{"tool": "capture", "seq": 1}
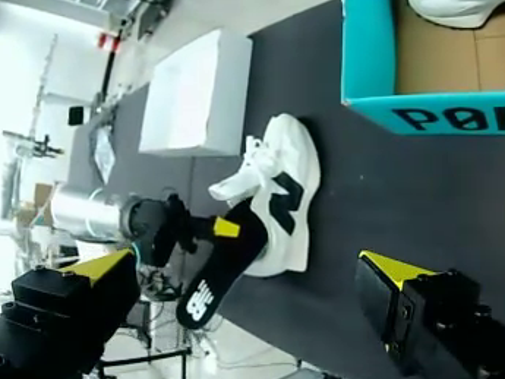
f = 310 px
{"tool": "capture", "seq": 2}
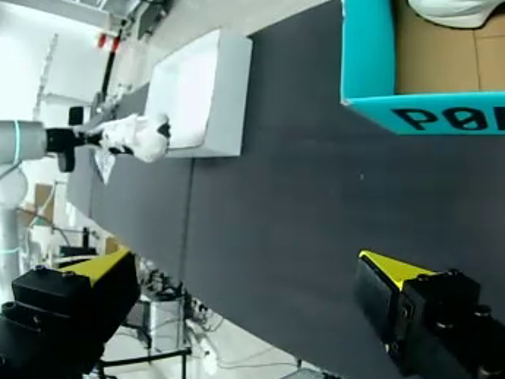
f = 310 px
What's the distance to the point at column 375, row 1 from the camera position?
Approximately 14.8 in.
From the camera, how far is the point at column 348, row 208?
Approximately 19.2 in.
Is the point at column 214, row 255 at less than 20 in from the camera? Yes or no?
no
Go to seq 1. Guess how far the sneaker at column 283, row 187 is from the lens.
Roughly 19.8 in from the viewpoint.
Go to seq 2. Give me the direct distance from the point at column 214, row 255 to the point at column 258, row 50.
Looks like 20.0 in.
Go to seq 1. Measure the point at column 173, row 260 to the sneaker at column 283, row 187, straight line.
21.2 in or so.
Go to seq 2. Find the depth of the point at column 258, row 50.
26.9 in.
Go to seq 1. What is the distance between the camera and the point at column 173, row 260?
Its depth is about 35.5 in.
